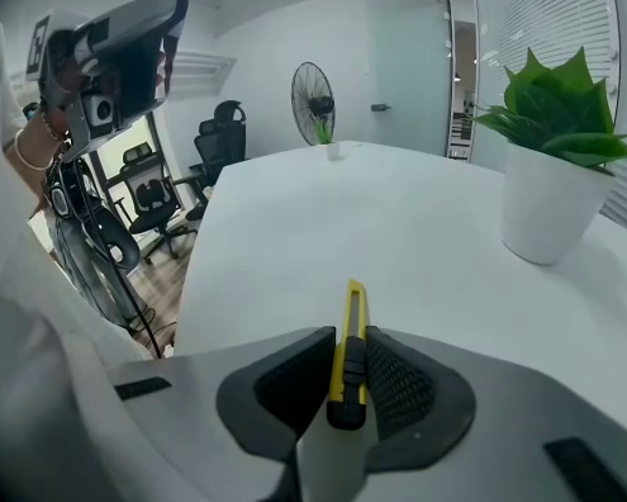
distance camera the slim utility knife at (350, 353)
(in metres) ~0.099 m.
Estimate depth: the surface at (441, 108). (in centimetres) ~149.2 cm.
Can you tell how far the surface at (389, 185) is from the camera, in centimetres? ~30.6 cm.
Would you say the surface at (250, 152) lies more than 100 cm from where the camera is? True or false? True.
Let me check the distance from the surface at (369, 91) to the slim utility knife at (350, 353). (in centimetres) ~256.5 cm.
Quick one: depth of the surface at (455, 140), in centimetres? ~179.9 cm.
